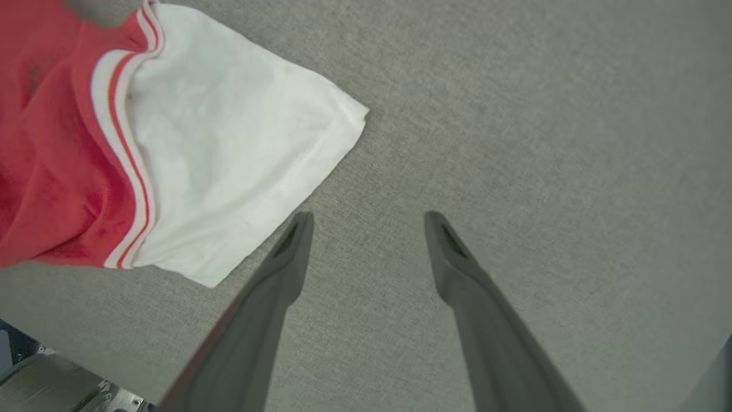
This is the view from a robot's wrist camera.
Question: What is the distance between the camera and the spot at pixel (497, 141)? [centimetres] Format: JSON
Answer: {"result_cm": 17.2}

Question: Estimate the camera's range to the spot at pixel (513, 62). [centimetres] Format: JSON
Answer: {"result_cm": 16.7}

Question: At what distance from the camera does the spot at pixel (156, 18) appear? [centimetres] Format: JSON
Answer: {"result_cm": 13.4}

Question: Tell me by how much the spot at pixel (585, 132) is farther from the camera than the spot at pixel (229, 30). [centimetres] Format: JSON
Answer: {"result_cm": 3.6}

